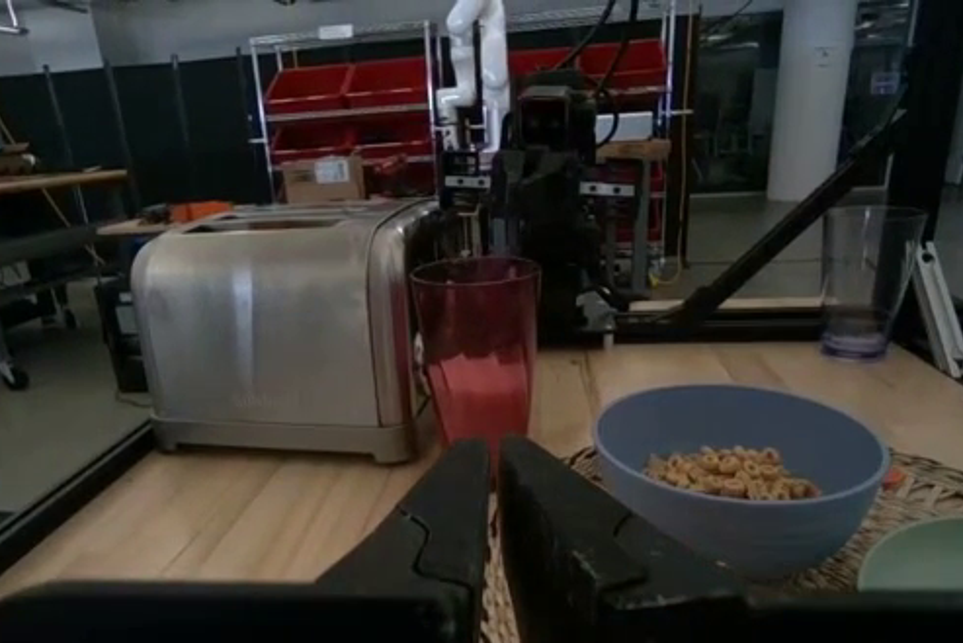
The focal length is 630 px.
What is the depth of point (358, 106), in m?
4.505
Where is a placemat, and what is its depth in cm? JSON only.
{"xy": [936, 491], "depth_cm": 41.8}
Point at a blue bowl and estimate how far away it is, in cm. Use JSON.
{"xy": [772, 538], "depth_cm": 29.0}
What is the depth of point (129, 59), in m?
4.787
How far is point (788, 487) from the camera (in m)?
0.349
